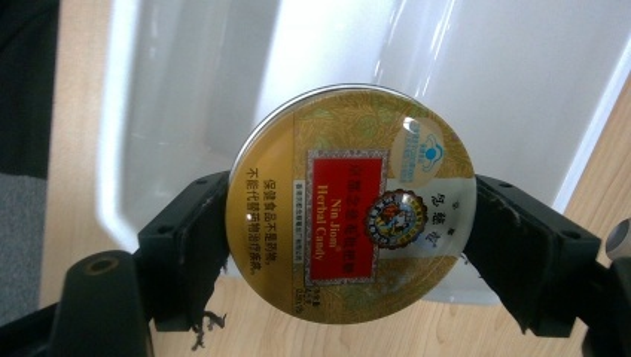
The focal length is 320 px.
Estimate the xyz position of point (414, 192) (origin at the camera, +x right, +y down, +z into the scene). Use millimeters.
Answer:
(26, 4, 83)

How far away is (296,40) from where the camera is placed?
220 millimetres

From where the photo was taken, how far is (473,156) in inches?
10.65

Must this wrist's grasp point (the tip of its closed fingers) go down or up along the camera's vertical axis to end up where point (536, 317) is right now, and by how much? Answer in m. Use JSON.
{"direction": "down", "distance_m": 0.025}

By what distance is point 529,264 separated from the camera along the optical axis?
7.3 centimetres

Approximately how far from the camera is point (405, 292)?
92 millimetres

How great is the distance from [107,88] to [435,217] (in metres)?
0.217

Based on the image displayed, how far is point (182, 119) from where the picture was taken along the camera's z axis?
222 mm

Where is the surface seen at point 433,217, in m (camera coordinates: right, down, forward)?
(0.032, 0.011, 0.086)

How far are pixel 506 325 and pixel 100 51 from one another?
428 mm

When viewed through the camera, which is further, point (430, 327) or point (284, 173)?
point (430, 327)

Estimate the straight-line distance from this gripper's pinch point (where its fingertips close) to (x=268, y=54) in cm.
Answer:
14.6

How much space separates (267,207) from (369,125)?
0.106 ft

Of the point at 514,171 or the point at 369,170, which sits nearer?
the point at 369,170

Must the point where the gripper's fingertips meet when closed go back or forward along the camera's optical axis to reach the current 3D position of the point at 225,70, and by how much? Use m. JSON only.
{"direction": "forward", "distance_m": 0.105}

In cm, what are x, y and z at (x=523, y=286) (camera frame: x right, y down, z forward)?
(4.9, 2.5, 7.5)

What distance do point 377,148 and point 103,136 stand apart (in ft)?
0.683

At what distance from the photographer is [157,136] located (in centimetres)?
22.1

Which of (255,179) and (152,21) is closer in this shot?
(255,179)

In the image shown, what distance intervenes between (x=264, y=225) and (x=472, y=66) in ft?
0.770

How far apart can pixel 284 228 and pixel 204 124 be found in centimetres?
16.5

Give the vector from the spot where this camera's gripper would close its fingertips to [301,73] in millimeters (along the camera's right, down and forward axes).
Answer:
(-18, -80, 114)

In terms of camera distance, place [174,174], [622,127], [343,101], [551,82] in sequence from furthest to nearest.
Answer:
1. [622,127]
2. [551,82]
3. [174,174]
4. [343,101]

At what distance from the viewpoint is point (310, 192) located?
81mm

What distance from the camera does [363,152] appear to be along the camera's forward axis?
0.079 meters

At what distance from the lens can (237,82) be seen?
0.221 metres

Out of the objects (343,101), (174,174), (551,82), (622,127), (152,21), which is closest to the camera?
(343,101)
